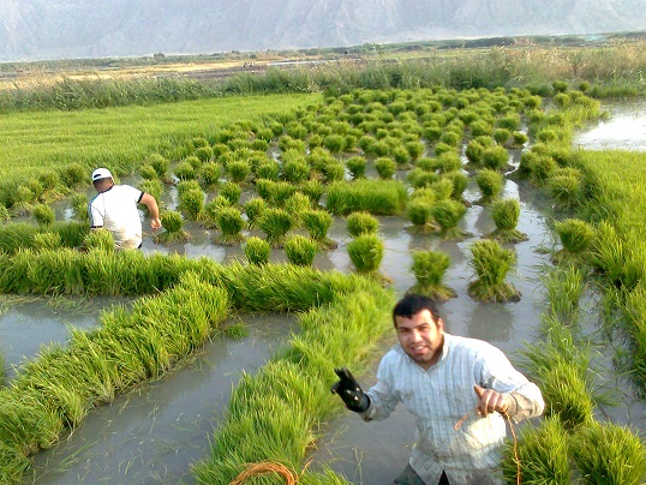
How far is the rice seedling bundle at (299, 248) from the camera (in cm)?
493.4
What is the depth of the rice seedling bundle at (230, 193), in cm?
701.6
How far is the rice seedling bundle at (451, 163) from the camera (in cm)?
771.9
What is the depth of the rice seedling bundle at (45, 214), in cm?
650.0
